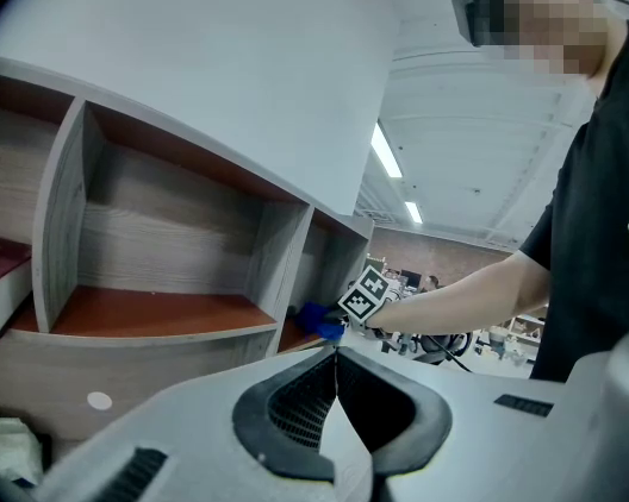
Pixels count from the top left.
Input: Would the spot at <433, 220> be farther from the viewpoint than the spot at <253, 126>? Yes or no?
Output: Yes
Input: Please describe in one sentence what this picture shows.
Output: The picture shows a gripper's view of a mostly empty wooden shelving unit with reddish-brown shelf surfaces, while a person in a dark short-sleeved shirt extends an arm towards a blue item in one of its compartments.
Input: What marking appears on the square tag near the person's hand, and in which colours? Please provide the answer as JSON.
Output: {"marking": "fiducial-style patterns", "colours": ["black", "white"]}
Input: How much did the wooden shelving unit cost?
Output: The price of the shelving unit cannot be determined from the photo.
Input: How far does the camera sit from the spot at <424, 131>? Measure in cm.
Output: 175.1 centimetres
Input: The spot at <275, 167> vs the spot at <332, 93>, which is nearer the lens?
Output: The spot at <275, 167>
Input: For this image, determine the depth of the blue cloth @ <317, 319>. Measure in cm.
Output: 43.8 centimetres
